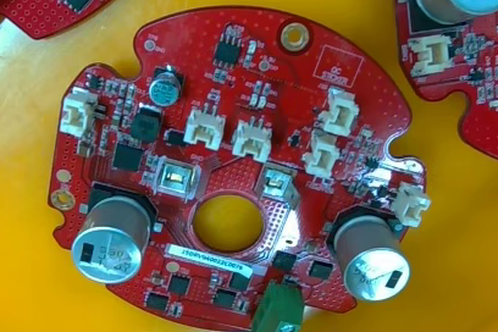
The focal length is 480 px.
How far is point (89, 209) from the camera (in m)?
0.120
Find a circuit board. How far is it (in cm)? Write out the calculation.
Position in the image: (306, 126)
Opposite edges: (50, 202), (395, 137)
Apparent span = sqrt((395 - 50)**2 + (202 - 137)**2) = 351 px
Actual span ~ 8.7 cm
Depth = focal length * actual span / apparent span = 480 * 8.7 / 351 = 11.9 cm
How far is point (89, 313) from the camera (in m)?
0.141
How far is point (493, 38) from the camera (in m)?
0.110
